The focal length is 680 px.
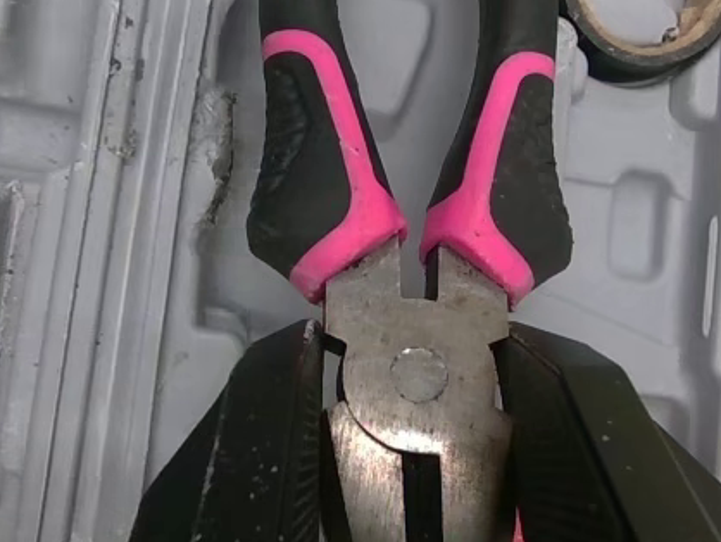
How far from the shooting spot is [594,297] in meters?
0.141

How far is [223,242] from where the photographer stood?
13.0 centimetres

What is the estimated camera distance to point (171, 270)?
12.0 centimetres

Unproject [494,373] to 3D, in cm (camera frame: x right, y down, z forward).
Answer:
(1.7, 1.4, 8.9)

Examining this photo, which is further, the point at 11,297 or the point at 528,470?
the point at 11,297

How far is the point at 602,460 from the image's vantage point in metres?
0.064

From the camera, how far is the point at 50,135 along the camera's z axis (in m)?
0.125

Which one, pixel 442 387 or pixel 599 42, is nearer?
pixel 442 387

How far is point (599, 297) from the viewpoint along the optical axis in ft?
0.462

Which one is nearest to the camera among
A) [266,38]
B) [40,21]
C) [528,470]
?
[528,470]

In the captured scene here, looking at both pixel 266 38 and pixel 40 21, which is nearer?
pixel 266 38

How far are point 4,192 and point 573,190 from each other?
0.362ft

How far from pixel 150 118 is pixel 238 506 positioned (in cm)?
8.0

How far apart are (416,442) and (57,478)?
6.4 centimetres

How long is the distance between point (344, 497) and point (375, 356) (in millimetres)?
18

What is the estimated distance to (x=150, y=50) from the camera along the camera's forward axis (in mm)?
120

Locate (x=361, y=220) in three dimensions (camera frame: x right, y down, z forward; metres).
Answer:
(0.000, -0.007, 0.091)

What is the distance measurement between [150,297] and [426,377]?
0.055 meters

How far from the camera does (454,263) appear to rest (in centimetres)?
9.3

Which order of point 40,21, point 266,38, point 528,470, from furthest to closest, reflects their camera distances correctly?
point 40,21 → point 266,38 → point 528,470

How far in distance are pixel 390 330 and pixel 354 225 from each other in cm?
1.5

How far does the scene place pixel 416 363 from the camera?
88mm

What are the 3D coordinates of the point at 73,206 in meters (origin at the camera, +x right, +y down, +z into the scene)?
(-0.049, -0.011, 0.114)
